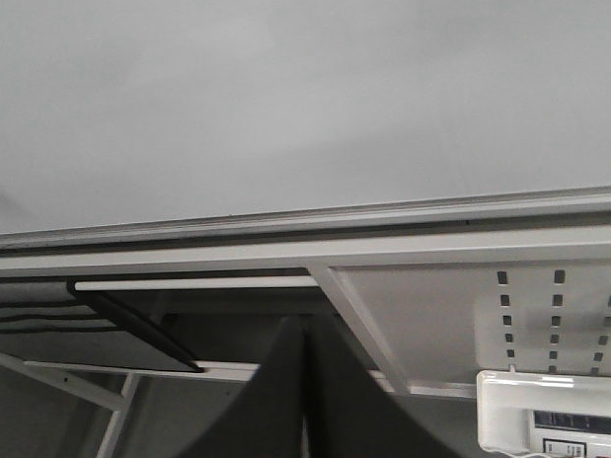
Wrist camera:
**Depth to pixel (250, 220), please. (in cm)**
The distance between the lens and pixel (250, 220) is 36.3cm.

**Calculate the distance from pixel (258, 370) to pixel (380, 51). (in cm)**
Going straight from pixel (258, 370) to pixel (380, 51) covers 17.7cm.

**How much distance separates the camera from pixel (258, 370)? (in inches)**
In camera coordinates, pixel (258, 370) has a depth of 3.5in.

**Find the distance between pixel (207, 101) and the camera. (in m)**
The camera sees pixel (207, 101) at a depth of 0.266m.

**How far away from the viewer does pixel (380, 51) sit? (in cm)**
The camera is separated from pixel (380, 51) by 22.2cm.

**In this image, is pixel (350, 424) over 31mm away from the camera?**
Yes.

